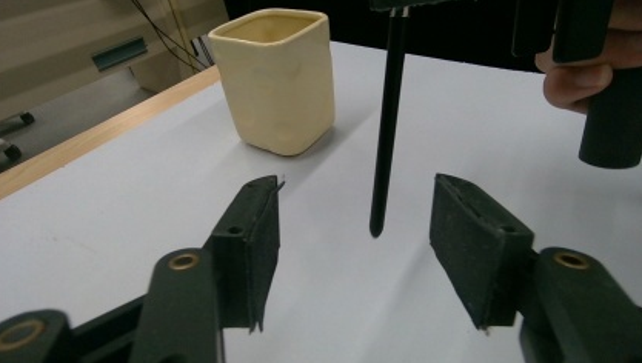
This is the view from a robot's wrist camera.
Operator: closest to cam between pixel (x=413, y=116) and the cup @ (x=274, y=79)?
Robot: the cup @ (x=274, y=79)
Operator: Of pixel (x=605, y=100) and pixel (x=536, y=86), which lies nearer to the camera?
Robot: pixel (x=605, y=100)
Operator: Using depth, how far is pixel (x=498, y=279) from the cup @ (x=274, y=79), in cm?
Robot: 23cm
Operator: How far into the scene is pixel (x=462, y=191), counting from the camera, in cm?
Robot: 9cm
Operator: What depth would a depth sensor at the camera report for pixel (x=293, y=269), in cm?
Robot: 23cm
